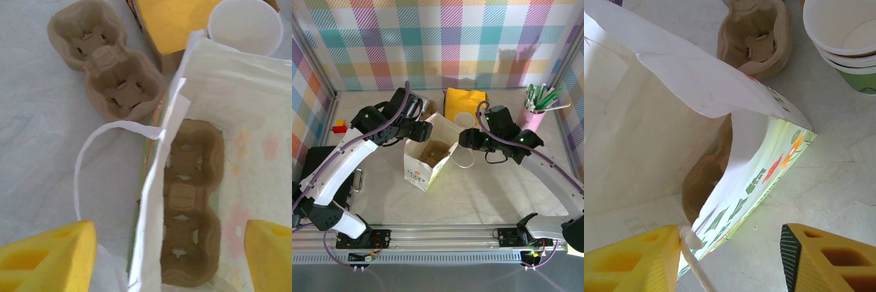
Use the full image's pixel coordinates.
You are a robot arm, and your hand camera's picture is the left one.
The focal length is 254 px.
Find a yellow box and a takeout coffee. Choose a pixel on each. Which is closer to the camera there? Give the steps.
Yellow box: pixel (184, 8), depth ≈ 42.1 cm
Takeout coffee: pixel (245, 24), depth ≈ 29.6 cm
Comparison: 29.6 < 42.1
Closer to the camera: takeout coffee
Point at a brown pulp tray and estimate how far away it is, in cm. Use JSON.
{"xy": [191, 195], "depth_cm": 35.0}
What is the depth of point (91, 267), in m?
0.090
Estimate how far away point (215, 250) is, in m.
0.330
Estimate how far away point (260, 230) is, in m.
0.079
